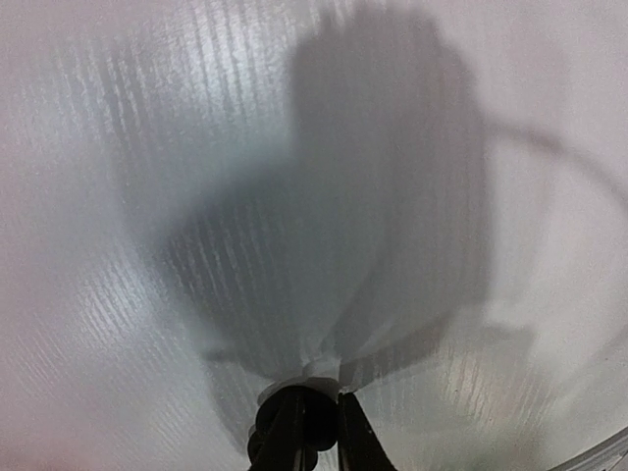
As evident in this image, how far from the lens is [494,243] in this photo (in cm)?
7.8

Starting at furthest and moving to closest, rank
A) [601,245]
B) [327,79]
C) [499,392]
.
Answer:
[499,392] > [601,245] > [327,79]

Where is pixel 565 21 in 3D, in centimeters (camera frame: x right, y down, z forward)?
(6.1, -5.2, 5.4)

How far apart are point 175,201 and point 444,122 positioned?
0.061 m

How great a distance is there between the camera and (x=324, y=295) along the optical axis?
0.267 ft

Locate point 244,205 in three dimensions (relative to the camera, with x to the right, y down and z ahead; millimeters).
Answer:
(-15, -6, 70)

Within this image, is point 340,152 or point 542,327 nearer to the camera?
point 340,152

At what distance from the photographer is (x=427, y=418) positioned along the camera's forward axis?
109 mm

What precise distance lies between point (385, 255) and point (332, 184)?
2.1 cm

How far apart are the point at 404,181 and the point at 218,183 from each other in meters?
0.040

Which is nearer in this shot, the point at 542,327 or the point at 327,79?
the point at 327,79

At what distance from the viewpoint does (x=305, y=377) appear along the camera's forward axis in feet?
0.307

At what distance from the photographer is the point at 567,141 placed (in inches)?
2.64

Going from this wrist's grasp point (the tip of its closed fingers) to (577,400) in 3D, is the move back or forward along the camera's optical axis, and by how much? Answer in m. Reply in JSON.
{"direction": "forward", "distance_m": 0.030}

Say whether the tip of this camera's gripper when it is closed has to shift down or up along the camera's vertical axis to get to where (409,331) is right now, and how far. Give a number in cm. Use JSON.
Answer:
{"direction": "up", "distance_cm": 2.6}

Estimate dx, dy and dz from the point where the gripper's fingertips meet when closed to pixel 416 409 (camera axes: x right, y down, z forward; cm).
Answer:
(3.5, 1.0, 1.2)

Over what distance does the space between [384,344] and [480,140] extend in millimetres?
60

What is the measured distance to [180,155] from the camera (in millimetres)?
65

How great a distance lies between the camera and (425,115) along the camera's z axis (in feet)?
0.210

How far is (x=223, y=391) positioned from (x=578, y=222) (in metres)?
0.120

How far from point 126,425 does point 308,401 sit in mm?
81

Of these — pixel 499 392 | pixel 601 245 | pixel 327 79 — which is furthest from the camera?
pixel 499 392

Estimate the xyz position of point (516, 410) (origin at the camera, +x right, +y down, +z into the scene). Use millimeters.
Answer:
(90, 78, 116)

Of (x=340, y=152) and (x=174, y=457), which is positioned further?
(x=174, y=457)

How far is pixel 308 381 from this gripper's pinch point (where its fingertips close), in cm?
0.9

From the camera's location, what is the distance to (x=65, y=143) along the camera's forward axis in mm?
61

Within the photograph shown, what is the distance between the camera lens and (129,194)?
0.068 metres
